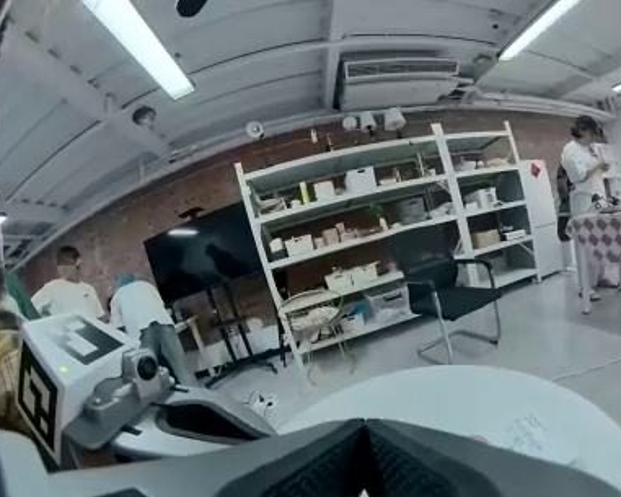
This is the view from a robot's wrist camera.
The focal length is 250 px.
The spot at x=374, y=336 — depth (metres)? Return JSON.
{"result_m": 2.38}
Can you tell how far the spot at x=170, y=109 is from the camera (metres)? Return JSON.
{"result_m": 2.46}
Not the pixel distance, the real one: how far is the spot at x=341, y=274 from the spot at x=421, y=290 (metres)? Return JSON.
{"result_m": 0.91}
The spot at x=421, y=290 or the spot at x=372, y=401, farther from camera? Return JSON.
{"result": "spot at x=421, y=290"}
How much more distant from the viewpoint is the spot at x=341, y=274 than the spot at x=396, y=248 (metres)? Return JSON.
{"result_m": 0.55}
